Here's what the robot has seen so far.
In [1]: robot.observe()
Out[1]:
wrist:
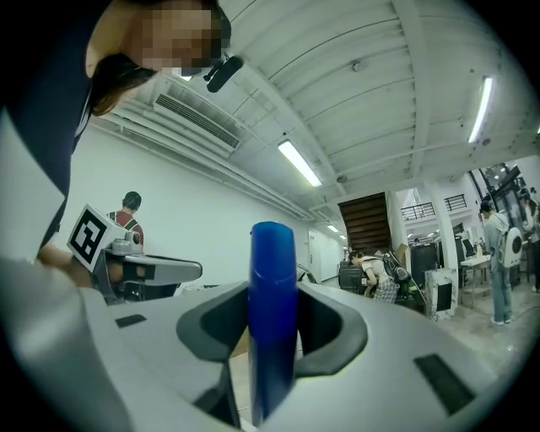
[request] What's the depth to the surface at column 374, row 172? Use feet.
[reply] The camera sees the surface at column 374, row 172 at a depth of 7.5 ft.
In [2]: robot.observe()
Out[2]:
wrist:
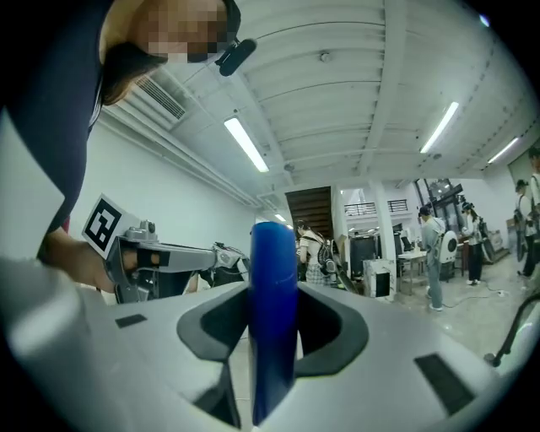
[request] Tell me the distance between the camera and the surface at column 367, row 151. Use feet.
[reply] Along the camera's viewing axis, the surface at column 367, row 151 is 6.5 ft out.
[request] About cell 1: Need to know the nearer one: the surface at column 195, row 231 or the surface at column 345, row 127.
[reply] Of the surface at column 195, row 231 and the surface at column 345, row 127, the one in front from the camera's view is the surface at column 345, row 127.
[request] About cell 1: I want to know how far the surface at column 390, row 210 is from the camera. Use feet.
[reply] The surface at column 390, row 210 sits 9.4 ft from the camera.
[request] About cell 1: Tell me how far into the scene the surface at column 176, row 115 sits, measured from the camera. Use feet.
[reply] The surface at column 176, row 115 is at a depth of 3.7 ft.
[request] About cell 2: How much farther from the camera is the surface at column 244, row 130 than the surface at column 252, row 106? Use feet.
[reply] The distance from the camera to the surface at column 244, row 130 exceeds that to the surface at column 252, row 106 by 0.7 ft.
